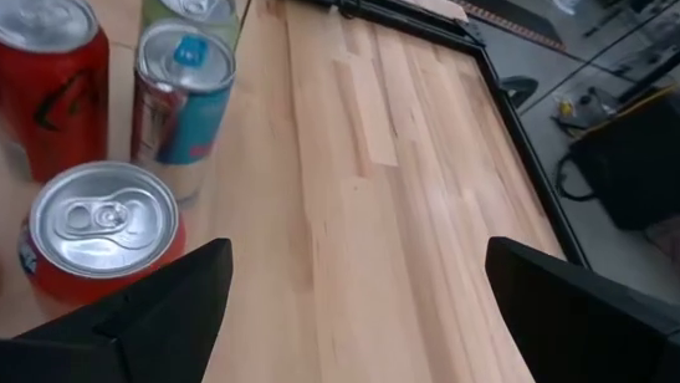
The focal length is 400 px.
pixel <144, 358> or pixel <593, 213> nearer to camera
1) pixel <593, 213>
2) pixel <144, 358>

2) pixel <144, 358>

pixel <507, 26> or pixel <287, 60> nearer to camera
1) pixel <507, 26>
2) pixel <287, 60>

2) pixel <287, 60>

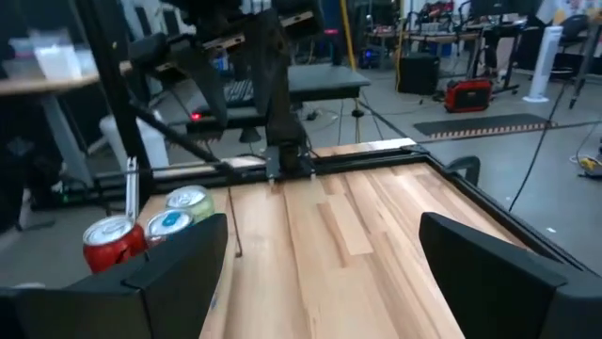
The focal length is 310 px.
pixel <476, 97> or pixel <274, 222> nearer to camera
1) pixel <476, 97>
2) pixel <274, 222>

2) pixel <274, 222>

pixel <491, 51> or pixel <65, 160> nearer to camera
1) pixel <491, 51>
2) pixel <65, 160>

2) pixel <65, 160>

